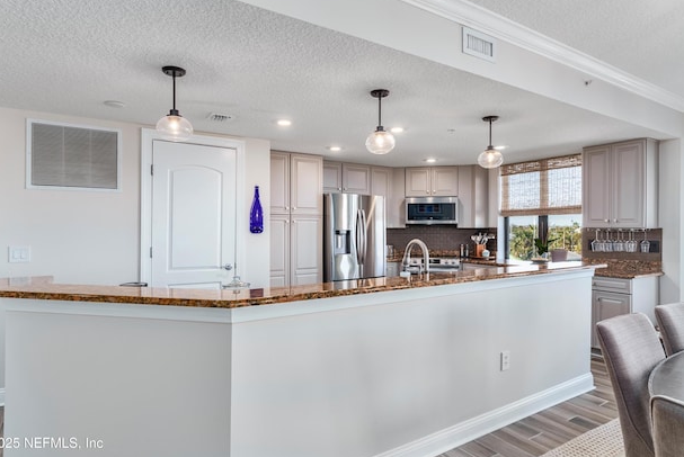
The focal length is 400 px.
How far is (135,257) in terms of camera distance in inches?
142

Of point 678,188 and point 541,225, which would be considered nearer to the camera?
point 678,188

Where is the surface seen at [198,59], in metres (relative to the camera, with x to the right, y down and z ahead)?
(-0.81, -0.96, 2.23)

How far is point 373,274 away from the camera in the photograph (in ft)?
17.4

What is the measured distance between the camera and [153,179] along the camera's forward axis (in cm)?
366

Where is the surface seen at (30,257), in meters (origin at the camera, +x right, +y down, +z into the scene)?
(-2.49, 0.23, 3.17)

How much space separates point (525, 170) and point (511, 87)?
323 centimetres

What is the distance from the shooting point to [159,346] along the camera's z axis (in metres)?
1.72

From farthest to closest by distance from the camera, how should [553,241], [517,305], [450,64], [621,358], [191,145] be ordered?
[553,241] > [191,145] > [517,305] > [450,64] > [621,358]

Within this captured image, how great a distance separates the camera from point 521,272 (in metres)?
2.76

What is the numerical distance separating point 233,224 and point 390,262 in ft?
8.89

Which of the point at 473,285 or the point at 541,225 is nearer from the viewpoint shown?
the point at 473,285

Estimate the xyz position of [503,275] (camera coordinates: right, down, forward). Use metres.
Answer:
(1.06, 0.31, 2.64)

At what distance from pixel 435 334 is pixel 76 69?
268 cm

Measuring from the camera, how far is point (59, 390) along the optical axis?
1809mm

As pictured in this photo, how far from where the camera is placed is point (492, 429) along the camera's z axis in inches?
104

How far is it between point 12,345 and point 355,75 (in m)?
2.28

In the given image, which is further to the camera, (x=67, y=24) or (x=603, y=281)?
(x=603, y=281)

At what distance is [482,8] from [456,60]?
1.05 ft

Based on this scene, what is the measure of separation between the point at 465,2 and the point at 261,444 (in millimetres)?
2516

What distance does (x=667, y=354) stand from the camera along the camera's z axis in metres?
2.10

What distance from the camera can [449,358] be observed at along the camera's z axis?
8.04 ft

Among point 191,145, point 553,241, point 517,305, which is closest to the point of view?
point 517,305
